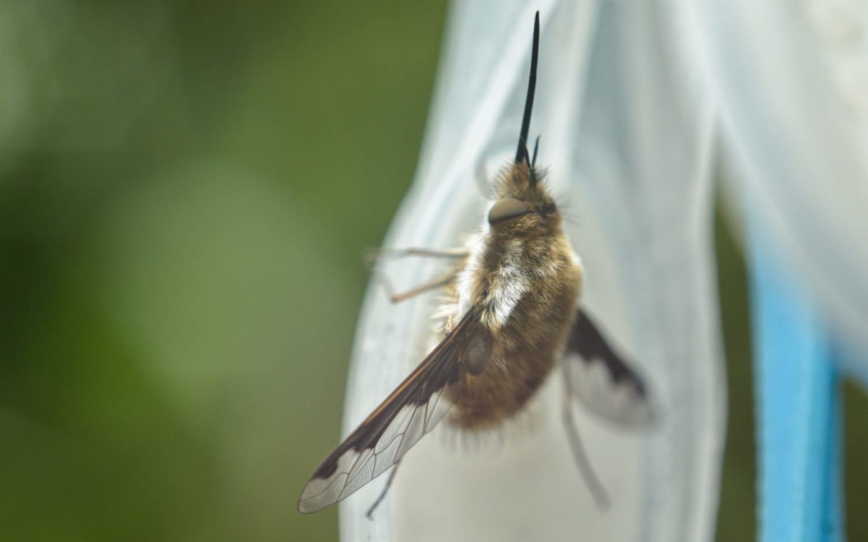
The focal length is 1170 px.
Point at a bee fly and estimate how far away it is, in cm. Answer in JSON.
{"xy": [496, 338], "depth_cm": 4.7}
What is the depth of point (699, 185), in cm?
5.2
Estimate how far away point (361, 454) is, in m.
0.04
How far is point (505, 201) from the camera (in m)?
0.05
